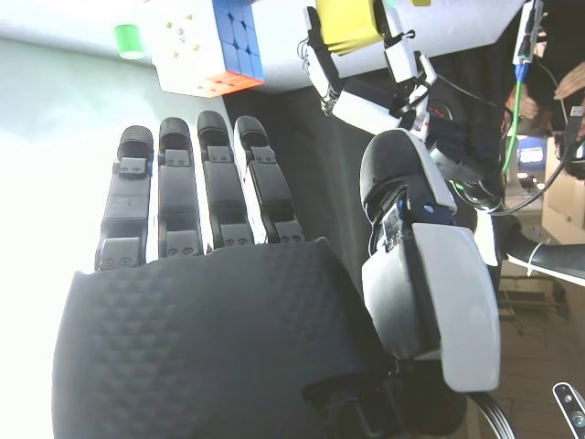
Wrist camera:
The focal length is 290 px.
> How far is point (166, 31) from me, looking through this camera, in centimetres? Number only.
30.7
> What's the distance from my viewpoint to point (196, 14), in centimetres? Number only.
29.5
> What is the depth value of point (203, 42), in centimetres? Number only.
30.1
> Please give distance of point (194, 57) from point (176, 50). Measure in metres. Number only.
0.023
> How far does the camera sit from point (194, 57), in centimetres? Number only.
30.8
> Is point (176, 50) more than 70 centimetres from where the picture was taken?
No.
